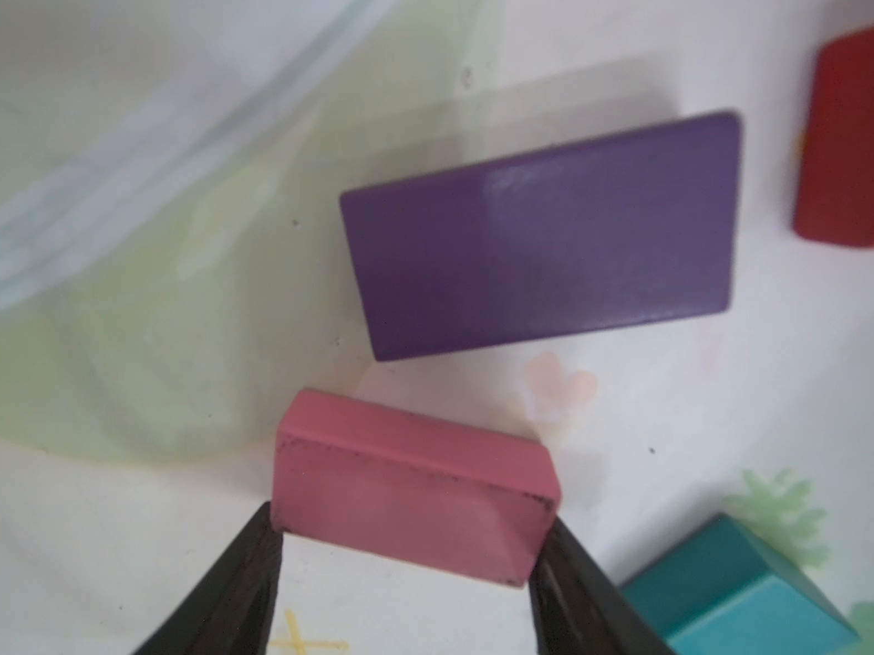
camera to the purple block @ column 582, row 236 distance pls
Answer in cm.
6.0 cm
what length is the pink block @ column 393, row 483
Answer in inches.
2.3 in
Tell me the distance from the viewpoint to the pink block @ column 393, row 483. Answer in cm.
7.5 cm
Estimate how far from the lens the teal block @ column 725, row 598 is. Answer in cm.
8.2 cm
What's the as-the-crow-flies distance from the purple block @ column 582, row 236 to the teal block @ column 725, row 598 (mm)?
85 mm
